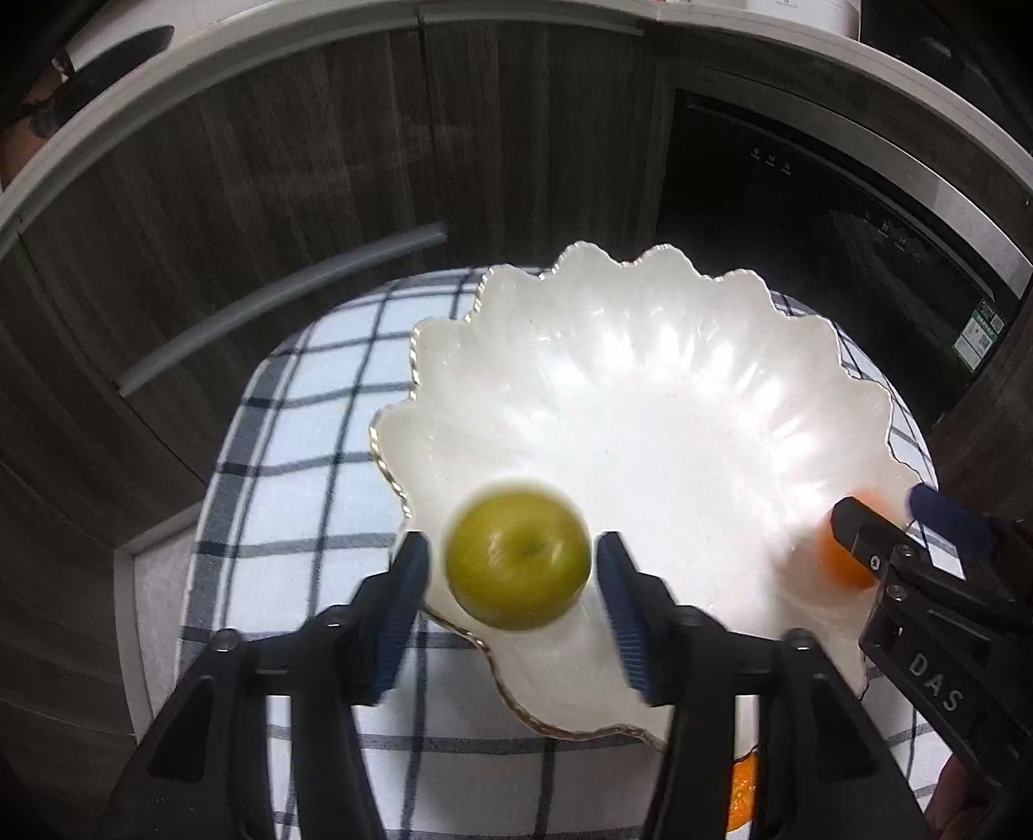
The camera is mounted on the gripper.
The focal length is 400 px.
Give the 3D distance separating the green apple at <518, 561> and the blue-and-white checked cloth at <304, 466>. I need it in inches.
7.1 in
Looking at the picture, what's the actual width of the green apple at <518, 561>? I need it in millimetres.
40 mm
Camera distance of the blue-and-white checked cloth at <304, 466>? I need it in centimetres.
22.1 cm
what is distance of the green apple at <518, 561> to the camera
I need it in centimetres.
9.6 cm
